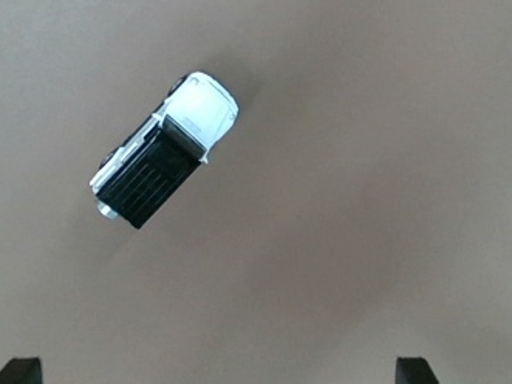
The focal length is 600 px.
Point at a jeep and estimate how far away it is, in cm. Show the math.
Location: (163, 154)
Edges: (105, 214), (225, 87)
Size in the image = sqrt((225 - 105)^2 + (214 - 87)^2) = 175 px
Physical size ≈ 13.4 cm
Distance = focal length * physical size / size in the image = 600 * 13.4 / 175 = 45.9 cm
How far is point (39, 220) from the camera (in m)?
0.483
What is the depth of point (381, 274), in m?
0.556
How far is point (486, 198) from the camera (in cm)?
55.9
